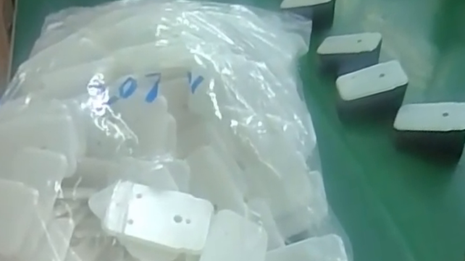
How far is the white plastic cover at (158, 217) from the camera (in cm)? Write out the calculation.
Opposite edges: (107, 205), (209, 228)
Real span ≈ 7.0 cm
Span in pixels = √((209 − 107)² + (228 − 205)²) = 105 px
Focal length ≈ 540 px
Distance = focal length × real span ÷ span in pixels = 540 × 7.0 ÷ 105 = 36.0 cm
